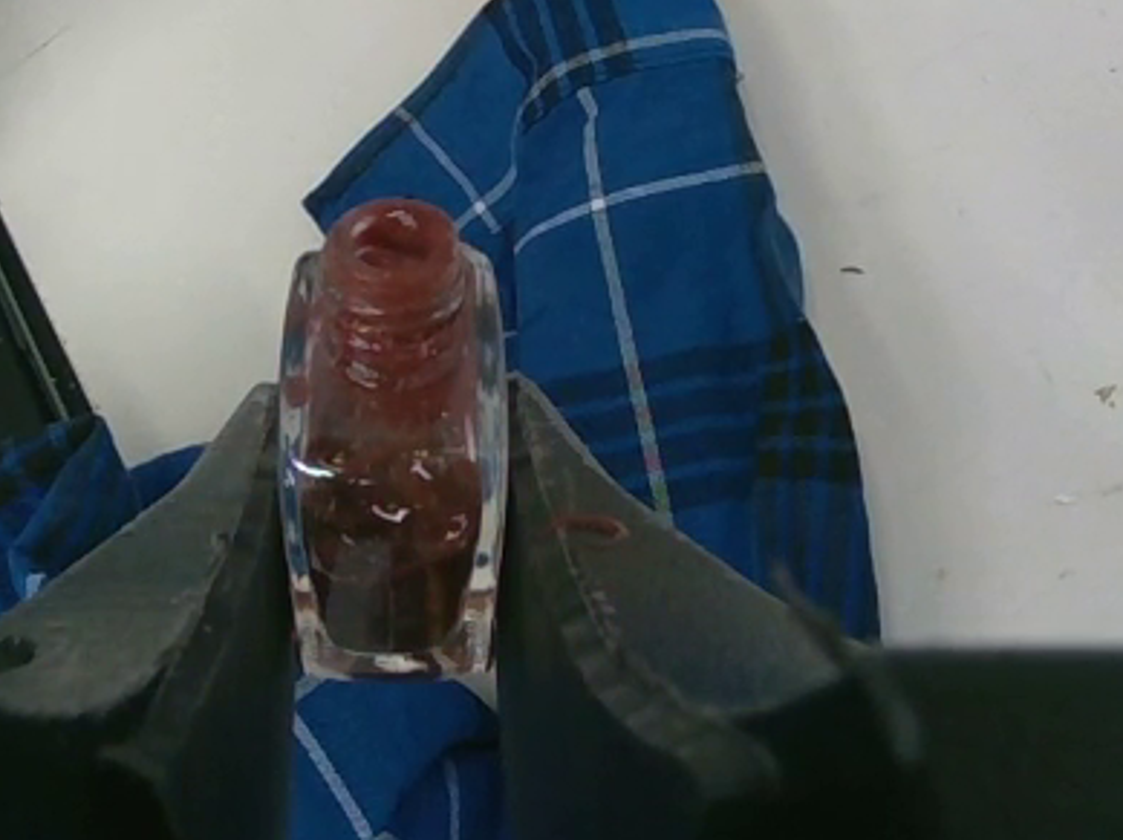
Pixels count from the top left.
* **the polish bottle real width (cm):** 2.1
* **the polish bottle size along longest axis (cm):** 4.6
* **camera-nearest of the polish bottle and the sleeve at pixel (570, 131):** polish bottle
